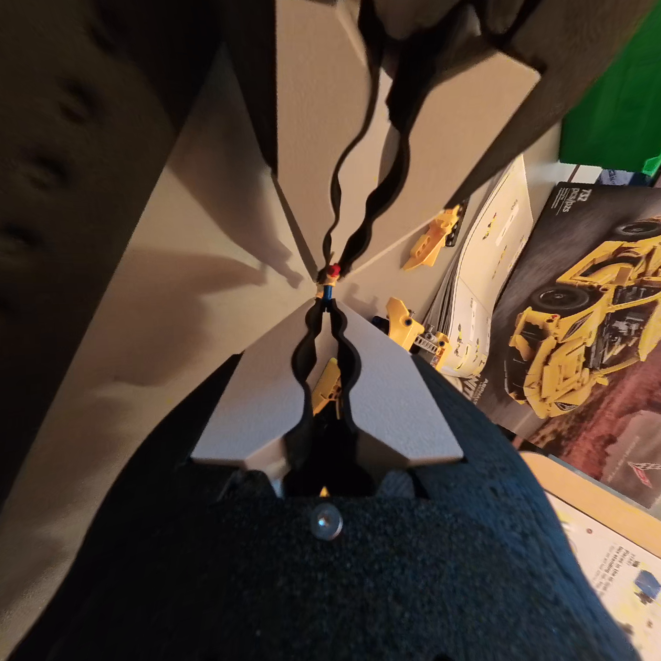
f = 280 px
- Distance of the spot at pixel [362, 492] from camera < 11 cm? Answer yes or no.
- no
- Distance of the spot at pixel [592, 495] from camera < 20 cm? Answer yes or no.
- no
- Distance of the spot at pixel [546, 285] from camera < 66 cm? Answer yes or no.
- yes
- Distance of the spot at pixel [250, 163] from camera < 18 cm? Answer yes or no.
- yes
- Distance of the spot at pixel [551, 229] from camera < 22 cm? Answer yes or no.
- no
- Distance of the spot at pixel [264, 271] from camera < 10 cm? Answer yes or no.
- no
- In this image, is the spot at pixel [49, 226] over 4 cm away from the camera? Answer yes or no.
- yes
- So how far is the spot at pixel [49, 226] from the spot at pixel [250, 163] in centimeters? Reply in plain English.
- They're about 8 cm apart.
